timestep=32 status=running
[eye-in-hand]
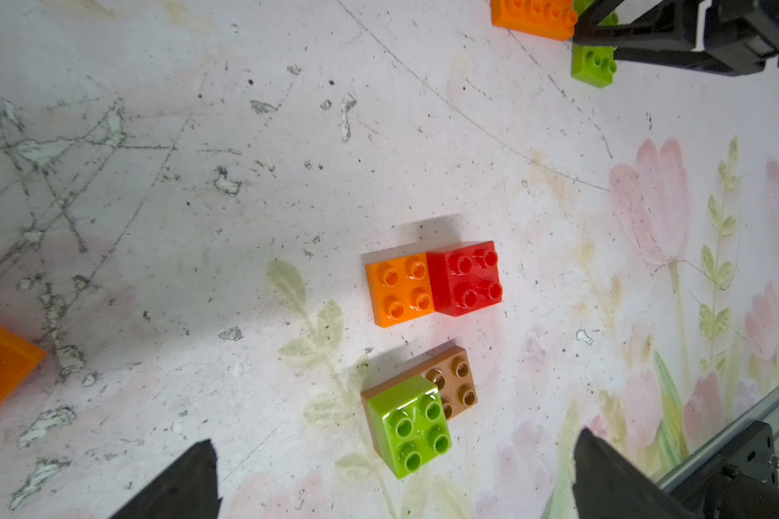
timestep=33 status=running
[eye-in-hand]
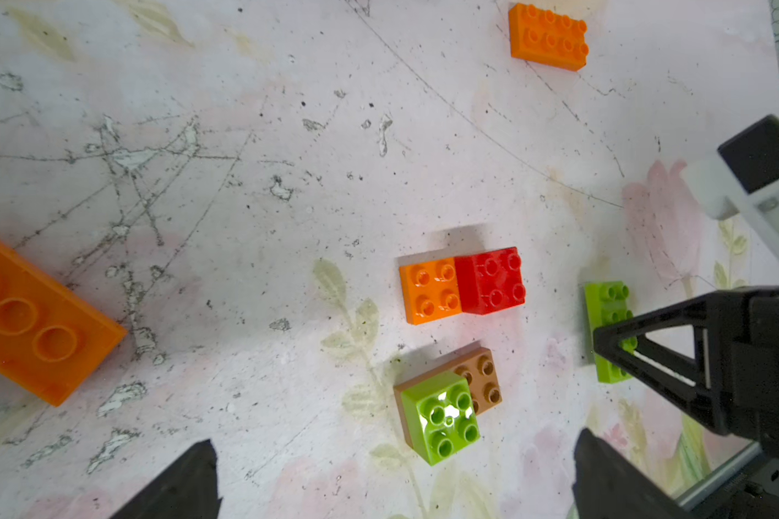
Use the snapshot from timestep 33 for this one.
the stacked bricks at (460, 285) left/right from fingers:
right by 3.6 cm
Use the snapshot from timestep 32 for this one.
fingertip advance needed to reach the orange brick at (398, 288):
10.3 cm
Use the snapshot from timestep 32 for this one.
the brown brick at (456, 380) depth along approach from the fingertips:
9.5 cm
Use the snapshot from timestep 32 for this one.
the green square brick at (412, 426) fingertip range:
8.1 cm
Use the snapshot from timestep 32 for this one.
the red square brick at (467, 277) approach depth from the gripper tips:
10.3 cm
